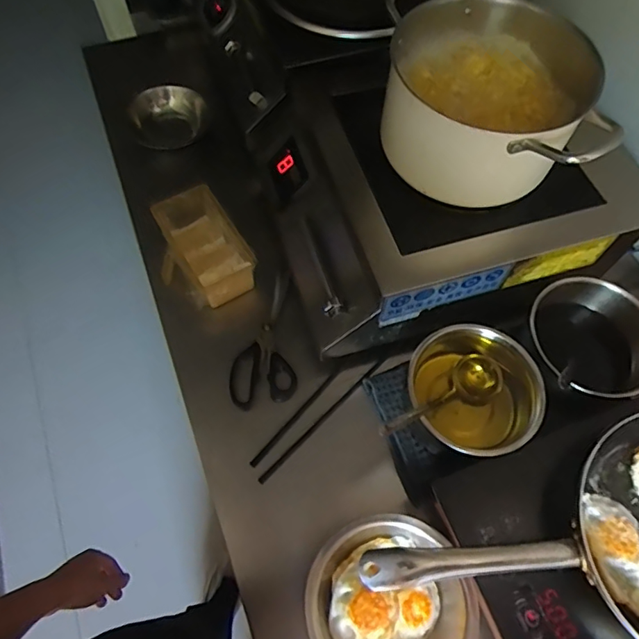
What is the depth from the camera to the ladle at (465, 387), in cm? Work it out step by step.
Edges: (385, 435), (477, 354)
Physical size parallel to the image plane ≈ 16.2 cm
Apparent size = √((477 − 385)² + (435 − 354)²) = 123 px
Focal length ≈ 500 px
Depth = focal length × physical size / apparent size = 500 × 16.2 / 123 = 65.9 cm
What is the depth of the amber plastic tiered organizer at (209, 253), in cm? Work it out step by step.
Edges: (173, 196), (226, 302)
Physical size parallel to the image plane ≈ 19.5 cm
Apparent size = √((226 − 173)² + (302 − 196)²) = 119 px
Depth = focal length × physical size / apparent size = 500 × 19.5 / 119 = 81.9 cm
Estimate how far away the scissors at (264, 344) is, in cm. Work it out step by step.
Edges: (278, 273), (286, 400)
Physical size parallel to the image plane ≈ 19.6 cm
Apparent size = √((286 − 278)² + (400 − 273)²) = 127 px
Depth = focal length × physical size / apparent size = 500 × 19.6 / 127 = 77.2 cm
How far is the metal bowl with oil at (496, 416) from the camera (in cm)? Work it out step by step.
Edges: (407, 390), (545, 390)
Physical size parallel to the image plane ≈ 18.9 cm
Apparent size = 545 − 407 = 138 px
Depth = focal length × physical size / apparent size = 500 × 18.9 / 138 = 68.5 cm
